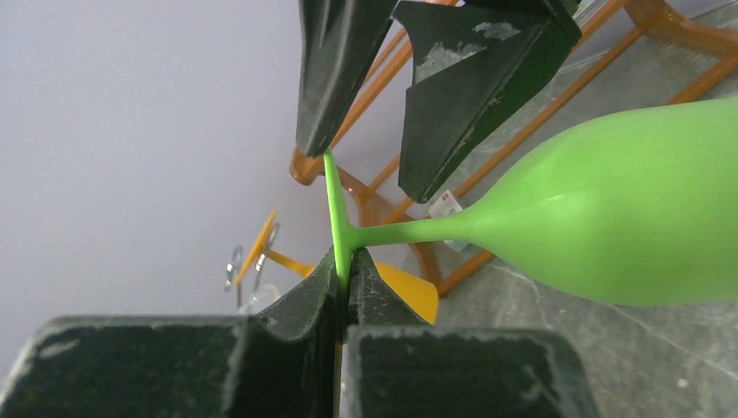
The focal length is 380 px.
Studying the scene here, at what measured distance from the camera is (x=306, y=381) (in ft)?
0.167

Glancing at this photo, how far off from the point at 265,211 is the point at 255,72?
23.9cm

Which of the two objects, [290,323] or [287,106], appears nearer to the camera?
[290,323]

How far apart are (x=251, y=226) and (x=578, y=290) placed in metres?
0.568

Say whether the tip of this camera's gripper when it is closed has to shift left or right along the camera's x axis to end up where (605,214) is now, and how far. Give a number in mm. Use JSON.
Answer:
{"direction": "right", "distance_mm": 83}

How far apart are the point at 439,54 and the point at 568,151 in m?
0.064

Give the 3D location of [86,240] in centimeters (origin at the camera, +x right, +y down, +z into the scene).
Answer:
(-40.0, 4.2, 52.9)

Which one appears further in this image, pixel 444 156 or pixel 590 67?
pixel 590 67

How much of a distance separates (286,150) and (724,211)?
61.9 centimetres

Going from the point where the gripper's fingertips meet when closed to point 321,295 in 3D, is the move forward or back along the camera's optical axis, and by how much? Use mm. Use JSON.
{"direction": "back", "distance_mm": 54}

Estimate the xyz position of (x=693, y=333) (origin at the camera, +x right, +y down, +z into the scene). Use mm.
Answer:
(293, 110, 335)

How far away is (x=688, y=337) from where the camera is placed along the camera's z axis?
0.335 m

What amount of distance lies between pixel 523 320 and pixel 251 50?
23.53 inches

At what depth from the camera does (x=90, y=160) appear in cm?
53.4

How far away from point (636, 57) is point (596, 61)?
0.056 meters

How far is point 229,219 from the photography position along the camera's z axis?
617 millimetres

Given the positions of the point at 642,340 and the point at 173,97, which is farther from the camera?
the point at 173,97

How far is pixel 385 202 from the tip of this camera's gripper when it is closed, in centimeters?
52.0

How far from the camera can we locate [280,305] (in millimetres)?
89

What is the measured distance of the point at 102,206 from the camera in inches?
21.18

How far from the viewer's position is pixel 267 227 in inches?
11.81

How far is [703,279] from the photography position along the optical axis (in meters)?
0.118

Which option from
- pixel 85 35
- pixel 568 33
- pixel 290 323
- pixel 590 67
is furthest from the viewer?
pixel 590 67

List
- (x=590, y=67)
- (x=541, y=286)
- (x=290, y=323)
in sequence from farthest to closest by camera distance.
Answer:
(x=590, y=67) → (x=541, y=286) → (x=290, y=323)

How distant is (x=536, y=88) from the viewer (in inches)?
5.51

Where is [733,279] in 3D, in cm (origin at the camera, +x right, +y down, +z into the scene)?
(11.4, 2.1, 11.6)

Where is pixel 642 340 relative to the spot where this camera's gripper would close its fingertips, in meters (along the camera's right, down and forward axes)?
(0.274, 0.108, 0.213)
